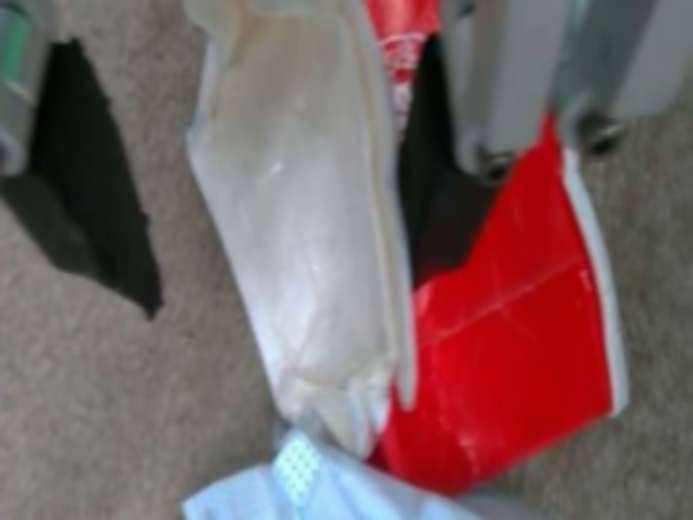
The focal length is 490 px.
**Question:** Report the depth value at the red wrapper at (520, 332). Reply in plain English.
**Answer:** Looks like 5.4 inches.

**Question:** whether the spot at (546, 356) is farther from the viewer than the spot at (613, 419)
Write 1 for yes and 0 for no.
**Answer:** 0

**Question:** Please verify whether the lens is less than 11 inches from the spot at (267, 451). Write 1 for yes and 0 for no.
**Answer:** 1

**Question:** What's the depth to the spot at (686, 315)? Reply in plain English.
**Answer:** 6.9 inches, roughly.

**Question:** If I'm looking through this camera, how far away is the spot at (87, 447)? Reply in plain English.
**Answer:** Around 5.3 inches.

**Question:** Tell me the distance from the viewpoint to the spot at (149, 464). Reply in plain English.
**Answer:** 5.4 inches from the camera.

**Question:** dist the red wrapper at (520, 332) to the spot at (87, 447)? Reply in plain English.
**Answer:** Just about 4.9 inches.

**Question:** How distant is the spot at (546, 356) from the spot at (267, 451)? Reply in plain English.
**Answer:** The distance is about 3.3 inches.

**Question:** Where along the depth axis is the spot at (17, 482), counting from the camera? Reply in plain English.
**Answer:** Around 5.1 inches.

